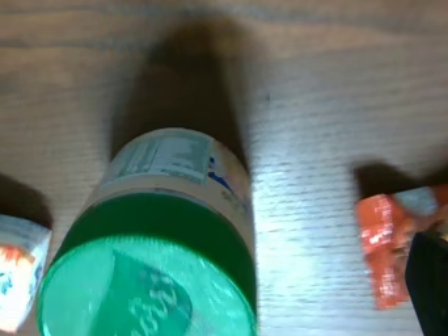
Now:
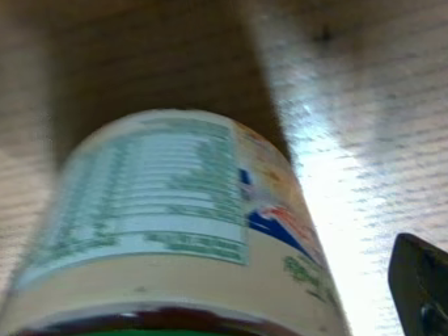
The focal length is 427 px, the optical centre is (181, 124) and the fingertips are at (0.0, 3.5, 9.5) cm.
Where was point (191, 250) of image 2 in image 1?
[180, 180]
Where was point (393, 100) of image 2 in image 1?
[306, 139]
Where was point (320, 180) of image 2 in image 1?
[265, 183]
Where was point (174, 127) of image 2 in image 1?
[180, 135]
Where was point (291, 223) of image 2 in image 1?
[231, 183]
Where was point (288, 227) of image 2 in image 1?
[228, 183]
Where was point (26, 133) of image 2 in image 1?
[98, 134]
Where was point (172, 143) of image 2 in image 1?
[178, 142]
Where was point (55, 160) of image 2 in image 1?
[111, 153]
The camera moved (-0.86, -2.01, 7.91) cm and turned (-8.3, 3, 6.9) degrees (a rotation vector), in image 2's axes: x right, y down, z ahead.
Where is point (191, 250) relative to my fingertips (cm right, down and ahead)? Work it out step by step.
In image 1: (180, 180)
Lens distortion: small
Without the rotation = (180, 180) rotated by (8.3, -3, -6.9) degrees = (161, 119)
Shift in y = 119 - 250 = -131 px
Pixels from centre = 119 - 124 = -5 px
Depth = (focal length * move down - pixels from centre * move ahead) / shift = (427 * (-2.01) - (-5) * 7.91) / (-131) = (-858.27 - (-39.55)) / (-131) = -818.72 / (-131) = 6.2 cm
Right of the camera = (x - centre x) * depth / focal length = (191 - 181) * 6.2 / 427 = 0.1 cm
Down from the camera = (y - centre y) * depth / focal length = (250 - 124) * 6.2 / 427 = 1.8 cm
From the fingertips = (right, down, depth) - fingertips = (0.1, 1.8, 6.2) - (0.0, 3.5, 9.5) = (0.1, -1.7, -3.3) cm
Is that point where the fingertips would close? no
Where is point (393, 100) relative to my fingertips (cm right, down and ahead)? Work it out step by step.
In image 1: (306, 139)
Lens distortion: small
Without the rotation = (306, 139) rotated by (8.3, -3, -6.9) degrees = (280, 64)
Shift in x = 280 - 393 = -113 px
Pixels from centre = 280 - 181 = 99 px
Depth = (focal length * move right - pixels from centre * move ahead) / shift = (427 * (-0.86) - 99 * 7.91) / (-113) = (-367.22 - 783.09) / (-113) = -1150.31 / (-113) = 10.2 cm
Right of the camera = (x - centre x) * depth / focal length = (393 - 181) * 10.2 / 427 = 5.1 cm
Down from the camera = (y - centre y) * depth / focal length = (100 - 124) * 10.2 / 427 = -0.6 cm
From the fingertips = (right, down, depth) - fingertips = (5.1, -0.6, 10.2) - (0.0, 3.5, 9.5) = (5.1, -4.1, 0.7) cm
Is that point where the fingertips would close? no
